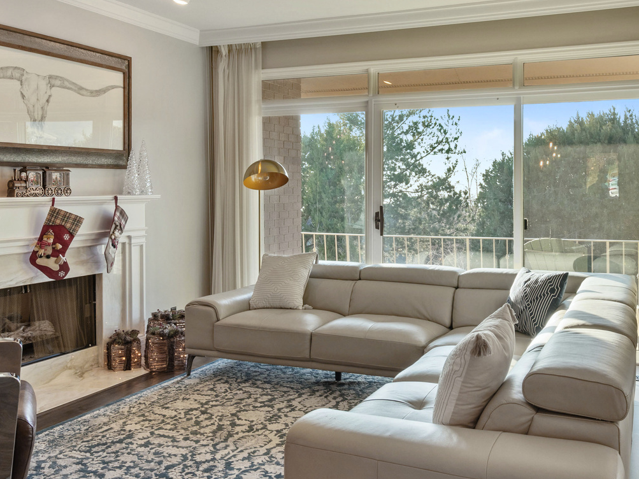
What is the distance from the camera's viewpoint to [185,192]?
588 centimetres

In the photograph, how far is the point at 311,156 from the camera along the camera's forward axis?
587cm

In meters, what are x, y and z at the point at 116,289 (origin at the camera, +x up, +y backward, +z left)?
(-0.36, -5.11, 1.50)

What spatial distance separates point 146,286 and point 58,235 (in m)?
1.16

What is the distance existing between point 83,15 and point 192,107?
1329mm

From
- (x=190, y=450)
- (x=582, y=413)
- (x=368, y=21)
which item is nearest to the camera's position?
(x=582, y=413)

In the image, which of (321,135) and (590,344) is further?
(321,135)

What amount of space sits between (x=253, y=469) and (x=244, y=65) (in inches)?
151

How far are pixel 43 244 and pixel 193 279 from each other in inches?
73.3

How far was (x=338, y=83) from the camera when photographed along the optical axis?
5680 mm

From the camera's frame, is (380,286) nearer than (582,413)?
No

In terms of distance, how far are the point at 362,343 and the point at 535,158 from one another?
2.10 metres

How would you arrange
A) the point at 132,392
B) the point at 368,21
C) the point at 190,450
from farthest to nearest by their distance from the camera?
the point at 368,21, the point at 132,392, the point at 190,450

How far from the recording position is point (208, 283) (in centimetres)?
623

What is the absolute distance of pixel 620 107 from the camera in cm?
461

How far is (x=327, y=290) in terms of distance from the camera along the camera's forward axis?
15.9 ft

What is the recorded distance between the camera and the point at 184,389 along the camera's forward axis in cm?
434

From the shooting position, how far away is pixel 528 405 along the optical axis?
2.02 m

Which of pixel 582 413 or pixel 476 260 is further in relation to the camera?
pixel 476 260

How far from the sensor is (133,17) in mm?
5177

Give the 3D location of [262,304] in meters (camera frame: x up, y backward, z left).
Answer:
(-0.45, -4.75, 0.39)

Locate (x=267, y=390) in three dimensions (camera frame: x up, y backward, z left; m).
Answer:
(-0.94, -4.25, 0.31)

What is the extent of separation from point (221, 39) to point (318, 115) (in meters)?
1.10
